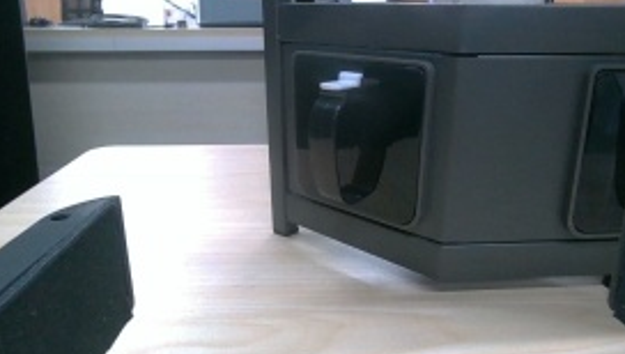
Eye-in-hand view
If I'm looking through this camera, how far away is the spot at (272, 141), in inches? The camera is 12.1 in from the spot at (272, 141).
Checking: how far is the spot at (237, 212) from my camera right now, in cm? That's 38.2 cm.
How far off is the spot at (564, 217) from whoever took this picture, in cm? Roughly 24.7 cm from the viewpoint.
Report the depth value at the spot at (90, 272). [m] Maybe 0.082 m.
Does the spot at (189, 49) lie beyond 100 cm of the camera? yes
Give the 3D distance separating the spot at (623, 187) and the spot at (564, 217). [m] My estimate is 0.031 m.
